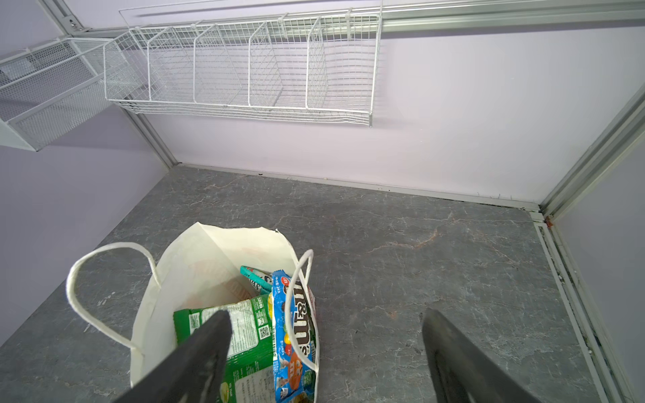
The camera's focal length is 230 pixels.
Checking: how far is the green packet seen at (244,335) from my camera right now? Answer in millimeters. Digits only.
268
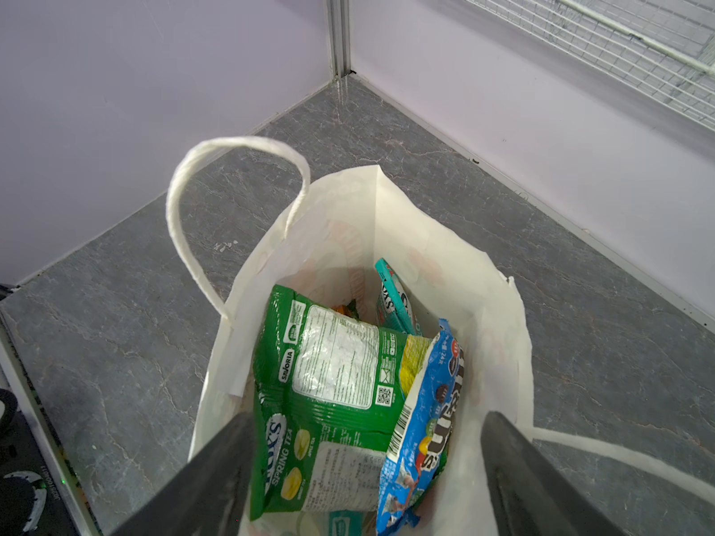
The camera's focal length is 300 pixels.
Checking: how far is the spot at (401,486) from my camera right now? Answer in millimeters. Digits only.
180
